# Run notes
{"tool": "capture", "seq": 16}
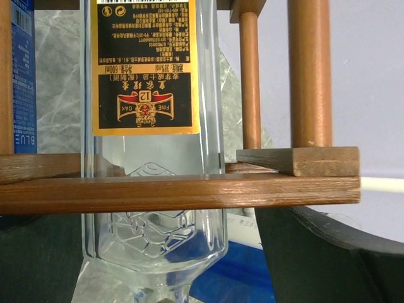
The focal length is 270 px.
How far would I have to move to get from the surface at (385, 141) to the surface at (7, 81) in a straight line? 0.512 m.
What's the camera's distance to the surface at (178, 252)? 0.113 m.
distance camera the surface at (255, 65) 0.191 m.
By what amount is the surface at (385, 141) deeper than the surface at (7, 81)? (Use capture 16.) 0.371 m.
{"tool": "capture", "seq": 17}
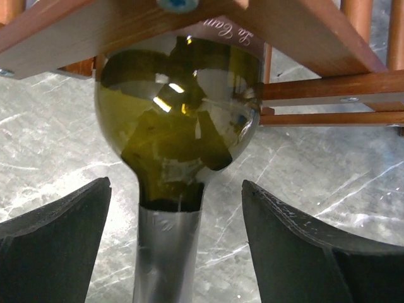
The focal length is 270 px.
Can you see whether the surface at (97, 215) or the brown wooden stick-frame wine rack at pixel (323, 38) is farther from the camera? The surface at (97, 215).
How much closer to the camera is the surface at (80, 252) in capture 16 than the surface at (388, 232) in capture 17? 0.175 m.
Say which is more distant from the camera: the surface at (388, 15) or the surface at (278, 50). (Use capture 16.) The surface at (278, 50).
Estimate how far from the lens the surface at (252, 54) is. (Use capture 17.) 0.105 m.
